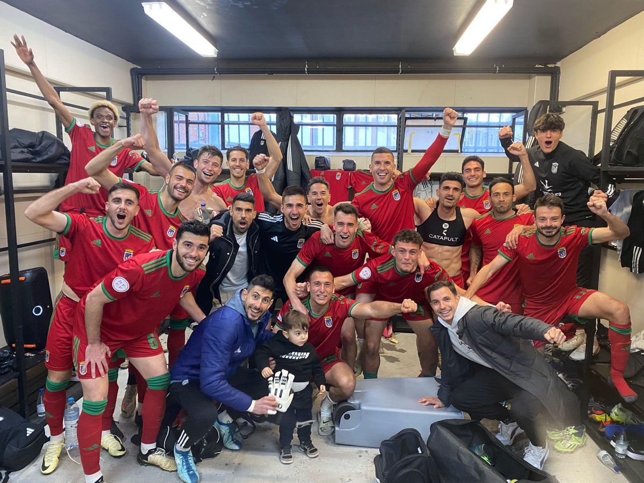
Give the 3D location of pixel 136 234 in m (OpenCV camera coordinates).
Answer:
(-1.11, -0.04, 2.46)

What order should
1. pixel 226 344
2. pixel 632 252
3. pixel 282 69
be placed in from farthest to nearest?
pixel 282 69 → pixel 632 252 → pixel 226 344

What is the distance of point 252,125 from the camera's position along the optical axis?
250 inches

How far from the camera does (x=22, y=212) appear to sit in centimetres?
394

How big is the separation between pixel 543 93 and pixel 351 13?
321 centimetres

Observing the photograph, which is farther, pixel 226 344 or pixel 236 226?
pixel 236 226

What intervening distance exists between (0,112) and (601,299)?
389 centimetres

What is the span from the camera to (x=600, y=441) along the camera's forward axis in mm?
2602

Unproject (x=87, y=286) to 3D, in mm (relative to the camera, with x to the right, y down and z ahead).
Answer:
(-1360, 263, 2385)

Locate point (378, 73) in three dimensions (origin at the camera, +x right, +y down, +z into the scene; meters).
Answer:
(0.79, -2.37, 5.80)

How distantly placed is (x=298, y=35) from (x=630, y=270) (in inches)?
160

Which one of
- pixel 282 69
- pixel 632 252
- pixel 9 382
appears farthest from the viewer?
pixel 282 69

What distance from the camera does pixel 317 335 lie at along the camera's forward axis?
2.72 meters

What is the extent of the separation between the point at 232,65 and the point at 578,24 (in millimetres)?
4256

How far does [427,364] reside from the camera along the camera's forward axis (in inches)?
124

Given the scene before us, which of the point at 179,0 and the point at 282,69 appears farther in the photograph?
the point at 282,69

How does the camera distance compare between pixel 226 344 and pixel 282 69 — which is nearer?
pixel 226 344

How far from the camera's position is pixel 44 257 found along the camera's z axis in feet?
14.0

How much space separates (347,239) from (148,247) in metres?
1.31

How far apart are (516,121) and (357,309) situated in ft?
15.9

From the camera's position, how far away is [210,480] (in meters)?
2.29

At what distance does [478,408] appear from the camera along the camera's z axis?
2.46 m

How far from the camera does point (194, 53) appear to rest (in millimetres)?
5523
